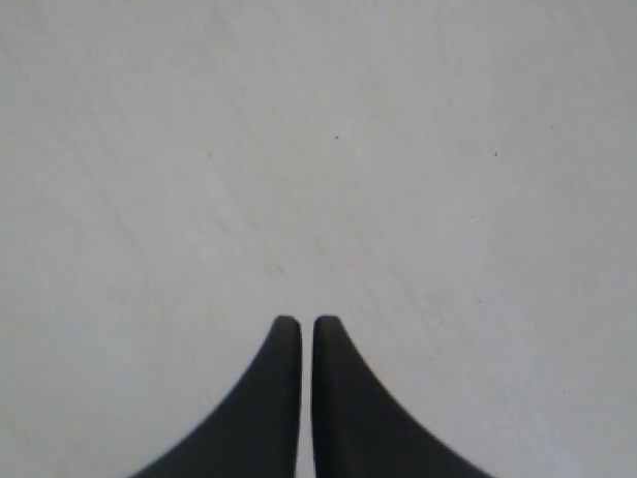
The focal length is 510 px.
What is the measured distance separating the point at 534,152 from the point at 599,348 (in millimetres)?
76

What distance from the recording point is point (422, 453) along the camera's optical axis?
0.222 feet

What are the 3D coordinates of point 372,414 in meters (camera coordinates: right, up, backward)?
(0.008, -0.026, -0.078)

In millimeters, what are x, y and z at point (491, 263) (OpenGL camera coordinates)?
(60, -8, -179)

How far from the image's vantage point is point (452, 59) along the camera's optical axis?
0.529 feet

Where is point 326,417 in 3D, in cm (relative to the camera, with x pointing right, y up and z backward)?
(0.1, -2.7, -7.8)

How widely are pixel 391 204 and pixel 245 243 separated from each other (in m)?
0.05

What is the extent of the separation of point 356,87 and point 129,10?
7.4 centimetres

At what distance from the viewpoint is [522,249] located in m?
0.18

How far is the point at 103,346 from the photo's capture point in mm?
186

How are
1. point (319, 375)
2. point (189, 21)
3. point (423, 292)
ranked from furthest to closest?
point (423, 292) → point (189, 21) → point (319, 375)

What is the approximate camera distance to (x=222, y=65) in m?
0.16

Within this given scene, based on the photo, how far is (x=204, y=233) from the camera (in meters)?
0.17

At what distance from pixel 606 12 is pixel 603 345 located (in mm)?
113

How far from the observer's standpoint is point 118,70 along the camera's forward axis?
6.33 inches

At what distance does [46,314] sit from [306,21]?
0.442 ft

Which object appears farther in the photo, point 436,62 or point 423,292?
point 423,292

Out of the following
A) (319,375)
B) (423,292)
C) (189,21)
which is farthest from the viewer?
(423,292)

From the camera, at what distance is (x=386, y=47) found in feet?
0.53

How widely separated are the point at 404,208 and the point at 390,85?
41mm

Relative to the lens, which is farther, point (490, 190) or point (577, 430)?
point (577, 430)

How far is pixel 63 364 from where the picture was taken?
187 millimetres

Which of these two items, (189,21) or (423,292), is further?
(423,292)
